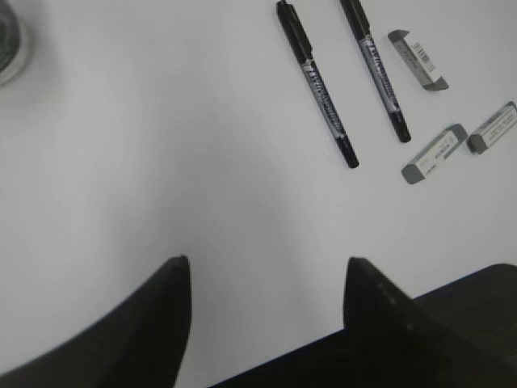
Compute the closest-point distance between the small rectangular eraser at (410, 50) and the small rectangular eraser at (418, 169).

3 cm

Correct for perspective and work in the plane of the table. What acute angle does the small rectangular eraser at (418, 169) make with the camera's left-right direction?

40 deg

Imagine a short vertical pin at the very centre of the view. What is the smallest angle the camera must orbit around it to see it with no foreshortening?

74 deg

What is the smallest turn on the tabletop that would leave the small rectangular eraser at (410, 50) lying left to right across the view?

46 deg

